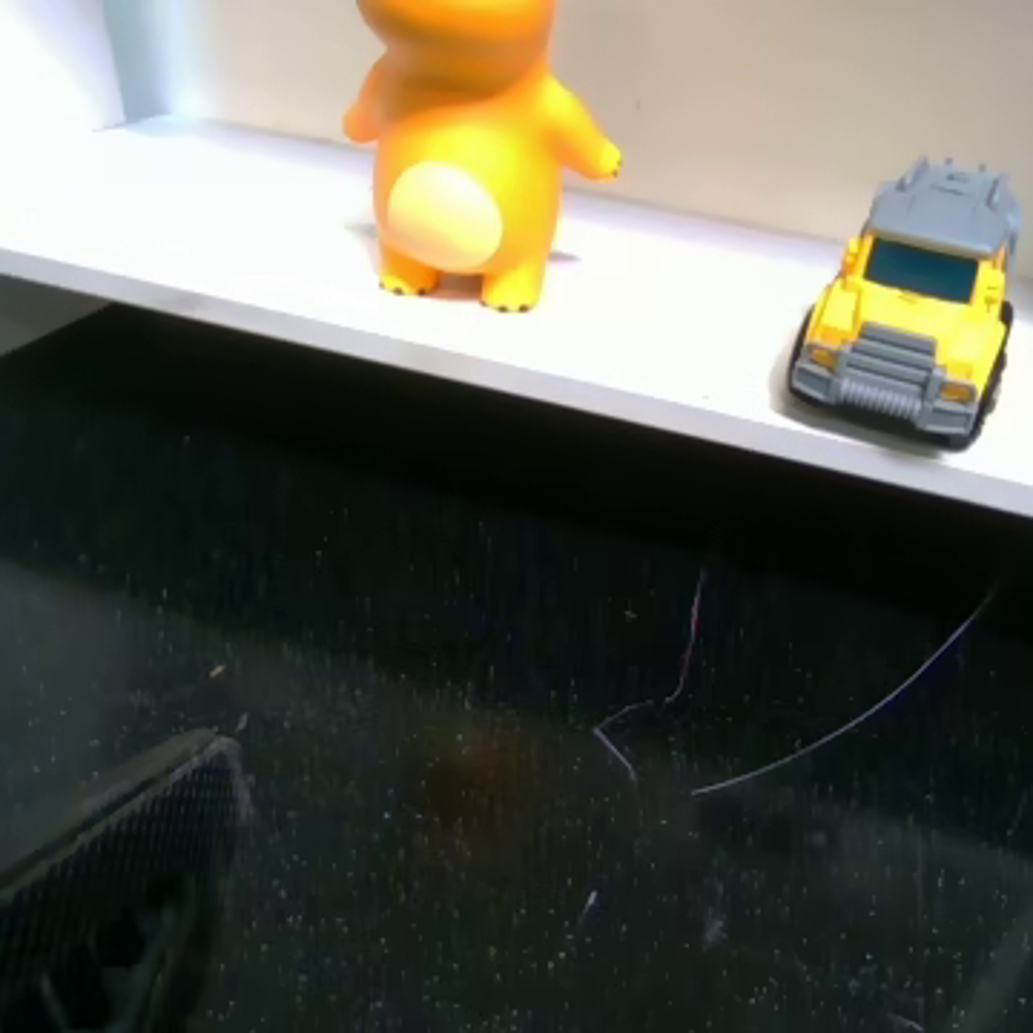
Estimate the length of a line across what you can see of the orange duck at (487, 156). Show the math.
Real span: about 8.4 cm
Endpoints: (377, 156), (621, 156)
Apparent span = 621 - 377 = 244 px
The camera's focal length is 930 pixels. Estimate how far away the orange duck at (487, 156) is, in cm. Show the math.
Distance from the camera = focal length * real span / apparent span = 930 * 8.4 / 244 = 32.0 cm
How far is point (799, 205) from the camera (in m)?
0.444
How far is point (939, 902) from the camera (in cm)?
26.2
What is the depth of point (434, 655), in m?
0.322
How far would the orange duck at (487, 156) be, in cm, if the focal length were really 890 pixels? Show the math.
Distance from the camera = focal length * real span / apparent span = 890 * 8.4 / 244 = 30.6 cm
